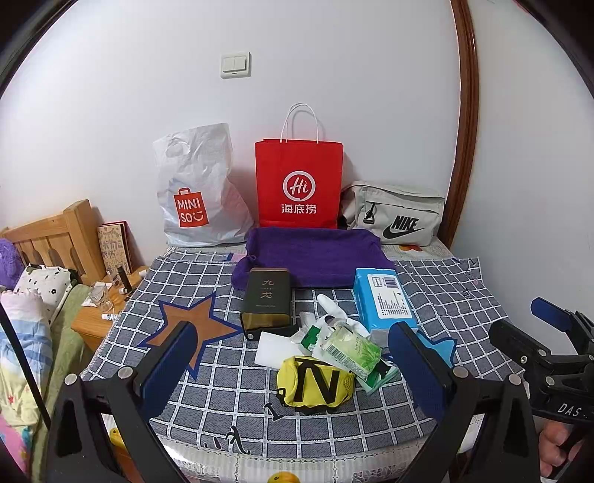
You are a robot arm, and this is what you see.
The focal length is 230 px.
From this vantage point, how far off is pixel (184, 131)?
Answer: Maybe 0.410 meters.
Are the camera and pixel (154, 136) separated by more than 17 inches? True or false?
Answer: true
